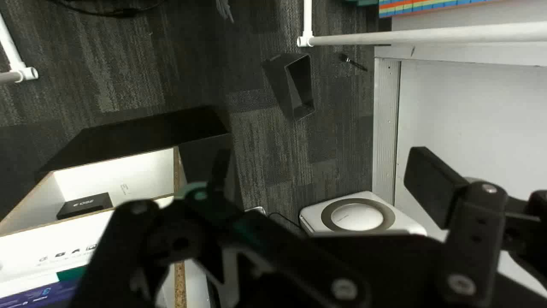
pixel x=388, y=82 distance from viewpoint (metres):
1.87
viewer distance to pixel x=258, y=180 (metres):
1.82
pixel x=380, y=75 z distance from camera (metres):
1.89
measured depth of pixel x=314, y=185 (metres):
1.94
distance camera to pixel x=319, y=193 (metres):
1.96
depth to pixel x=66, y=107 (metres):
1.44
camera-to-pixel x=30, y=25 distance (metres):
1.32
